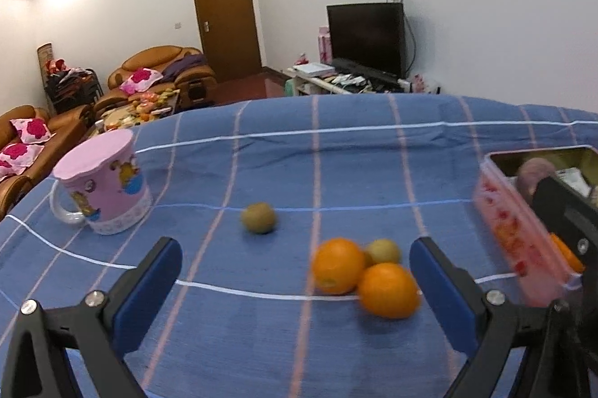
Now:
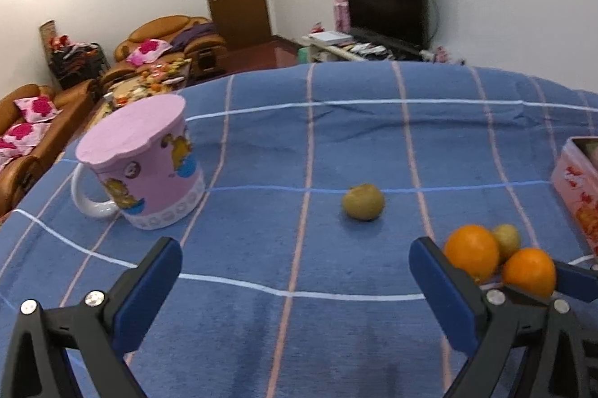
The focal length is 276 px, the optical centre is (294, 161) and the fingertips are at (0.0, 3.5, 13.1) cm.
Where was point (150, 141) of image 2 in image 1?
[101, 164]
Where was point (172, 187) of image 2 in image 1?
[121, 201]
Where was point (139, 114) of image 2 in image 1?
[98, 143]
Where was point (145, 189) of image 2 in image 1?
[100, 201]
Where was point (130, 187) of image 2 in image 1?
[89, 199]
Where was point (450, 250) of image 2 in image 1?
[316, 260]
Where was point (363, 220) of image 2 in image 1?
[257, 232]
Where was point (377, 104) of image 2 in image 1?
[291, 135]
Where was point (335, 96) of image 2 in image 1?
[256, 129]
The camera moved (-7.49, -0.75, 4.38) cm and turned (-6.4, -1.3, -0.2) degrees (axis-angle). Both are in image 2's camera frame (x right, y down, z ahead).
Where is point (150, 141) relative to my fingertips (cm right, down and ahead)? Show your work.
Same point in image 1: (101, 164)
Lens distortion: too large to triangulate
Depth ≈ 16.7 cm
Right of the camera ≈ -9.7 cm
Down from the camera ≈ -1.3 cm
Offset = (right, down, depth) - fingertips = (-9.7, -1.3, 16.7) - (0.0, 3.5, 13.1) = (-9.7, -4.8, 3.6) cm
Between the fingers? no
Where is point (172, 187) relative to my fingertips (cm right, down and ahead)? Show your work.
Same point in image 1: (121, 201)
Lens distortion: too large to triangulate
Depth ≈ 19.7 cm
Right of the camera ≈ -9.4 cm
Down from the camera ≈ 2.0 cm
Offset = (right, down, depth) - fingertips = (-9.4, 2.0, 19.7) - (0.0, 3.5, 13.1) = (-9.4, -1.5, 6.6) cm
Between the fingers? no
